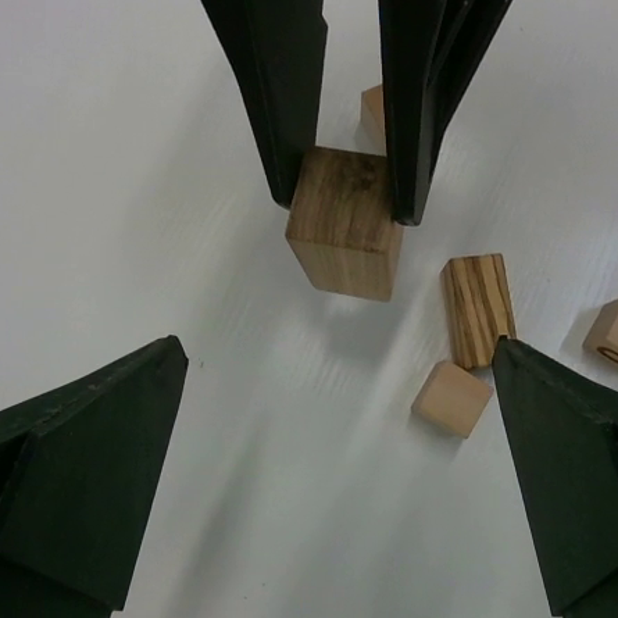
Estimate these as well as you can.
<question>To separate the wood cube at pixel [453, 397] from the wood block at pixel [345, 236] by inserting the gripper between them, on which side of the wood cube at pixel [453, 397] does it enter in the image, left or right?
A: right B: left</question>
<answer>B</answer>
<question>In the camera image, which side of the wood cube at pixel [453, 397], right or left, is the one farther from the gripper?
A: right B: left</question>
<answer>A</answer>
